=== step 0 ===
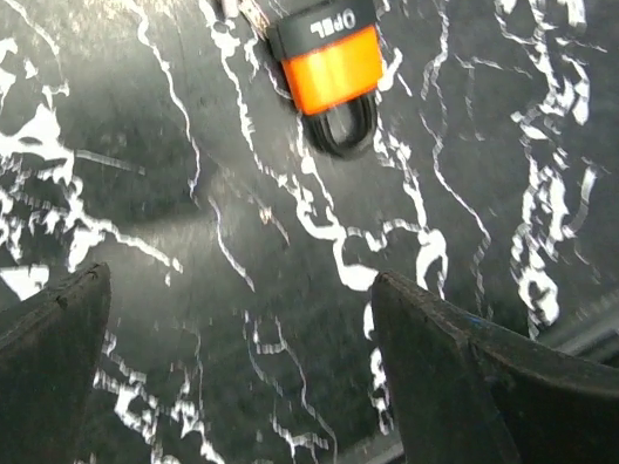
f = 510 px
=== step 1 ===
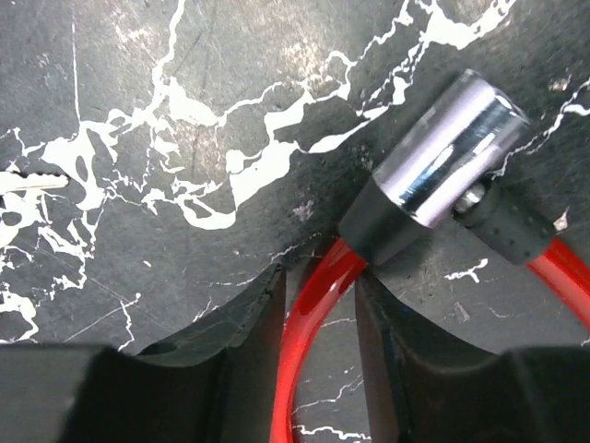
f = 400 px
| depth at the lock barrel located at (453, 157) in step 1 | 4 inches |
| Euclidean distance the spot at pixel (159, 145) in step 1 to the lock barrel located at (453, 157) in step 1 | 4 inches |
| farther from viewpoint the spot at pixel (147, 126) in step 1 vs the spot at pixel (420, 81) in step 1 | the spot at pixel (147, 126) in step 1 |
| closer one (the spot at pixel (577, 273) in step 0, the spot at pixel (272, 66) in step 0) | the spot at pixel (272, 66) in step 0 |
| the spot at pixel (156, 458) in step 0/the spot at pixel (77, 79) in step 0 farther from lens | the spot at pixel (156, 458) in step 0 |
